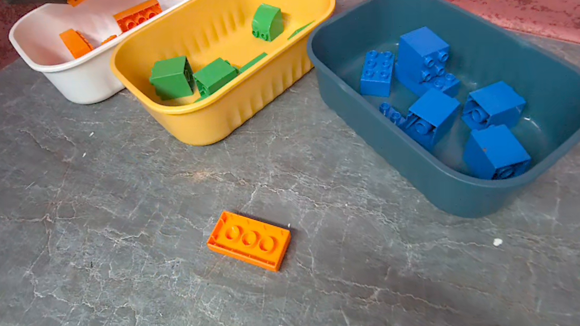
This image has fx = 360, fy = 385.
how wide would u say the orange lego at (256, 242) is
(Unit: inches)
1.3

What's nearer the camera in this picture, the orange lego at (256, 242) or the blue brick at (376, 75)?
orange lego

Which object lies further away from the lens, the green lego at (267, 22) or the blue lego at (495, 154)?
green lego

